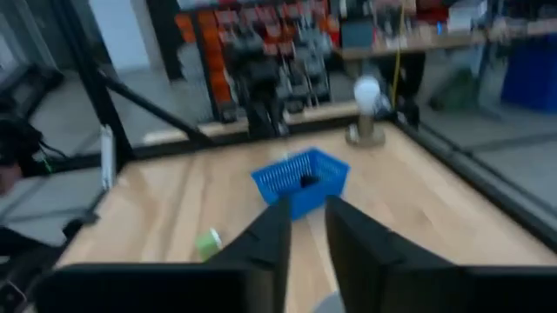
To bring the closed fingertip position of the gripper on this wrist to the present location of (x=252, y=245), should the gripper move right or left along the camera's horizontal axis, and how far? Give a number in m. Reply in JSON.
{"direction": "left", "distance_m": 0.017}

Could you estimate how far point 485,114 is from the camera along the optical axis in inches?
99.83

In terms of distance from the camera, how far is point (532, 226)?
1.312 feet

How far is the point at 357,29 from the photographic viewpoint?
2020 mm

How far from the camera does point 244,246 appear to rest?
0.064 meters

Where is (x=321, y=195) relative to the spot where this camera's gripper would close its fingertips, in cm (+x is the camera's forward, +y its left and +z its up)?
(38.0, -6.2, -4.7)

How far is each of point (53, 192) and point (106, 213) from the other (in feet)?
7.011

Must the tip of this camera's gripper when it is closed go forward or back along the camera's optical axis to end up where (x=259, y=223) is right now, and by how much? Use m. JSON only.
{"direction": "back", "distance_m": 0.032}

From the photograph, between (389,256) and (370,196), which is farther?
(370,196)

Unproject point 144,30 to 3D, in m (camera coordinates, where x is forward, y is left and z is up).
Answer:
(4.061, 1.973, 1.853)

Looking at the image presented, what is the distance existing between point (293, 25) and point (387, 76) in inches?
34.32

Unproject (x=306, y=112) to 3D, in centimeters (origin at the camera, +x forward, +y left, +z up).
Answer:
(89.0, -8.4, 14.3)

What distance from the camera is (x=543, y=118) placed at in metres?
2.348

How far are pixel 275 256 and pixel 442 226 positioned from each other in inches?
18.02

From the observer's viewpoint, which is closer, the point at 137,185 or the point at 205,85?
the point at 137,185

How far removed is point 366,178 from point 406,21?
7.631 feet

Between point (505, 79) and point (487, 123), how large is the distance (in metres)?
0.677

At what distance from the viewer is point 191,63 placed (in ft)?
8.314

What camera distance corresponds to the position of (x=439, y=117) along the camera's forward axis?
2.588m

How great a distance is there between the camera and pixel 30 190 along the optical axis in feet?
7.290

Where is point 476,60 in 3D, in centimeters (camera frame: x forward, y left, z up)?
(250.9, -177.4, 88.0)

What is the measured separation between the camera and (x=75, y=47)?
0.597 m

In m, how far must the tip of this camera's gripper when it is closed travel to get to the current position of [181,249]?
0.407

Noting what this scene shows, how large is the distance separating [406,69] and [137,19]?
3.702 meters

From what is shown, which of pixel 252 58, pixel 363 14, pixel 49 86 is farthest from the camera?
pixel 363 14

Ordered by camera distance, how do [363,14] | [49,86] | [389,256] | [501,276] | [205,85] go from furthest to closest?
[205,85] > [363,14] > [49,86] > [389,256] > [501,276]

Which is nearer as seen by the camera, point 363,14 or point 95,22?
point 363,14
